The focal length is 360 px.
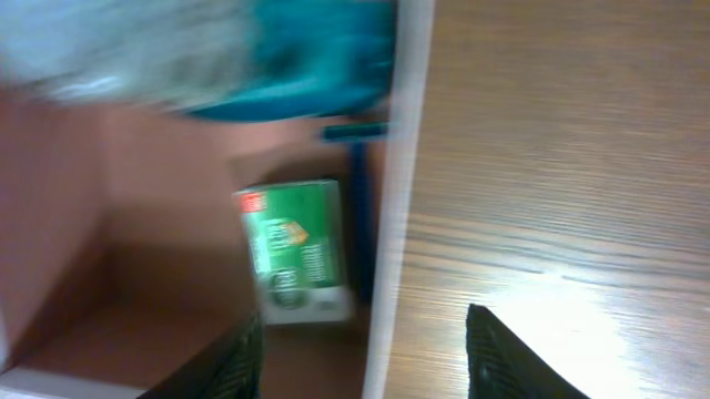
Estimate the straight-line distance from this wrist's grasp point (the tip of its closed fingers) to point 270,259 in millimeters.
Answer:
127

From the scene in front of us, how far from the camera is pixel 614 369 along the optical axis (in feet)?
0.777

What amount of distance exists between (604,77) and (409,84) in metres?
0.106

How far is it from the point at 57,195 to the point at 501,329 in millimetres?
238

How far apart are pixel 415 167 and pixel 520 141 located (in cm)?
6.2

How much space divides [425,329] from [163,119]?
8.68 inches

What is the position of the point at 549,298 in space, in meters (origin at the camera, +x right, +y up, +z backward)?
(0.127, -0.065, -0.230)

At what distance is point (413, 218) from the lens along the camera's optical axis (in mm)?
226

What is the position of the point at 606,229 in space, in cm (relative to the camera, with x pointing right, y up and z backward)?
(15.4, -1.9, -21.5)

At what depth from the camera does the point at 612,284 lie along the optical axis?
0.732 ft

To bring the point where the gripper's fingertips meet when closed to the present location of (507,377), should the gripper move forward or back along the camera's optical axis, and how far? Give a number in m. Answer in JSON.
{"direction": "back", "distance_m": 0.026}

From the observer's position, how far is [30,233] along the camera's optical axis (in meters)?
0.189

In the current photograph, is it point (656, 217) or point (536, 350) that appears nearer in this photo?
point (656, 217)

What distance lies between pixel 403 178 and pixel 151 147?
16.3 cm

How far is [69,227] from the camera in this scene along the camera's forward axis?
21.4 centimetres

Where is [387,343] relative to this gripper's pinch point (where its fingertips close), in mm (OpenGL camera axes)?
(25, -66, -155)

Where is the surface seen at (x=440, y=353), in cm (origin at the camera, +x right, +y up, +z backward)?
(6.1, -10.7, -24.7)

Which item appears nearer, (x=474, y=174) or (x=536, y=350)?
(x=474, y=174)

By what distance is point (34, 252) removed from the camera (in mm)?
193

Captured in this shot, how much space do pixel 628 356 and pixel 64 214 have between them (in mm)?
363

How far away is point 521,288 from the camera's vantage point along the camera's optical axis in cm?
23.0

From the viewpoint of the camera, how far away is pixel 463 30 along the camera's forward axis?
198 mm

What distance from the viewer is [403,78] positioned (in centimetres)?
20.7

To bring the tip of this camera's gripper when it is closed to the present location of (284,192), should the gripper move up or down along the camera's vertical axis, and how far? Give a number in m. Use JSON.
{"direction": "up", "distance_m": 0.038}
